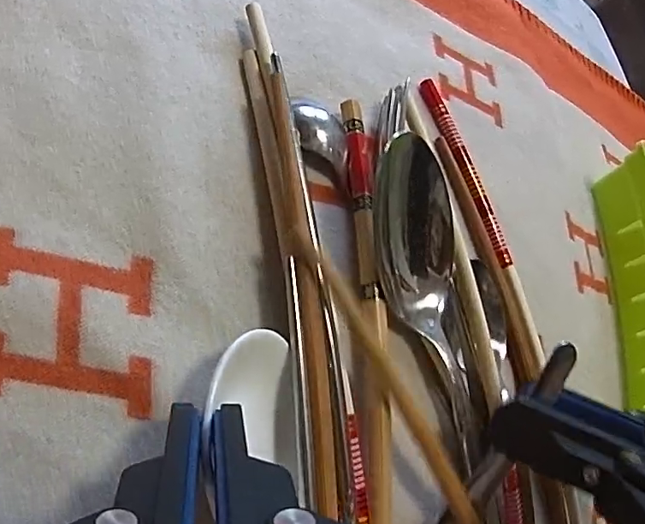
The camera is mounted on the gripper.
* **the surface at (429, 210) vs the surface at (42, 201) depth delta:** 3.7 centimetres
* **lens-to-surface at (210, 267) distance:** 14.3 centimetres
* **distance the surface at (86, 74) to the surface at (429, 210):** 11.2 centimetres
* **distance camera to the surface at (496, 304):** 19.7 centimetres
